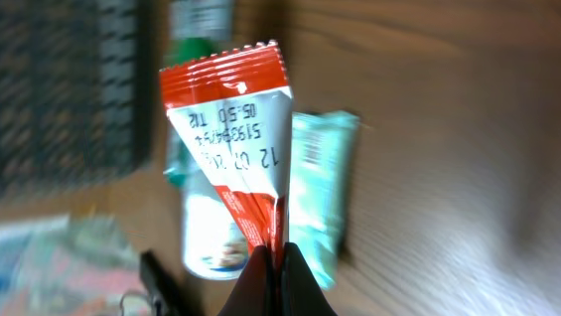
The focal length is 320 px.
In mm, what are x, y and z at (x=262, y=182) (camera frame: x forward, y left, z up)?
(81, 5, -6)

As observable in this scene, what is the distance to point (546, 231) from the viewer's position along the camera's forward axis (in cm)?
15.7

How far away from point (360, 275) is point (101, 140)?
18.21 inches

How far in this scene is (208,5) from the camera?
1.225ft

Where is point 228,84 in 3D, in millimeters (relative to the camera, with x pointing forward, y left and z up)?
(82, 13, 19)

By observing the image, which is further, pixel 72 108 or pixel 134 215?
pixel 134 215

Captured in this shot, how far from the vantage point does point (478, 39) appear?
173mm

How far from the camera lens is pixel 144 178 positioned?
25.39 inches

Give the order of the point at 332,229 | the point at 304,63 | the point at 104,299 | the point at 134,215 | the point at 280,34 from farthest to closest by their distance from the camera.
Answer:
the point at 104,299
the point at 134,215
the point at 280,34
the point at 304,63
the point at 332,229

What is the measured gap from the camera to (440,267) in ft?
0.648

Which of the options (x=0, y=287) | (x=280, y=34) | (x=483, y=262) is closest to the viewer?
(x=483, y=262)

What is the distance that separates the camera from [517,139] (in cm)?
16.3

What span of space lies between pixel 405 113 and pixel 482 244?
0.087 meters

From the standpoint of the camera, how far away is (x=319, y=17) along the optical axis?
0.259 meters

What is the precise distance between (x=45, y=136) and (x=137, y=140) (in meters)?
0.138

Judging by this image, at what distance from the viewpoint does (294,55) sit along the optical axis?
0.930 feet

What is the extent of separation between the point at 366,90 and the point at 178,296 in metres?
0.462

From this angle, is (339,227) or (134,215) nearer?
(339,227)

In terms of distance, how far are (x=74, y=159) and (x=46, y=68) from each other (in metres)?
0.141

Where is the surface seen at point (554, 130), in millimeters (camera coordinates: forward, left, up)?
(152, -128, 13)

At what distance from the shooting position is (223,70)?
0.270 ft

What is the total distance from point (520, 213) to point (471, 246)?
0.032 meters
